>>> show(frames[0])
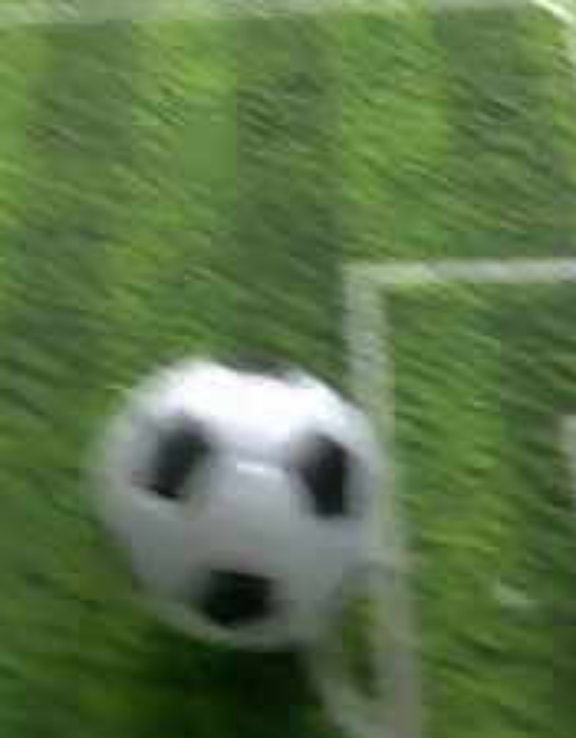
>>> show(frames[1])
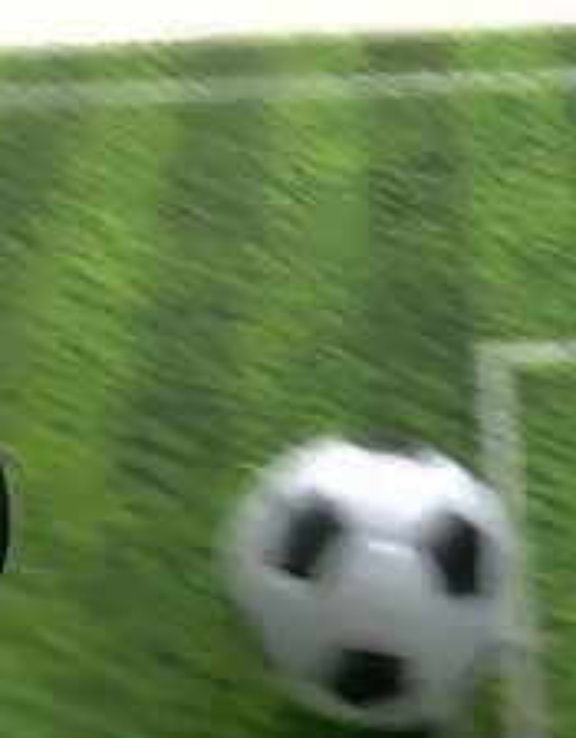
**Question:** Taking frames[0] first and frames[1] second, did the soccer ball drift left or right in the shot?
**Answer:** right

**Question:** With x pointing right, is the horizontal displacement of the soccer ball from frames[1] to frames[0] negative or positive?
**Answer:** negative

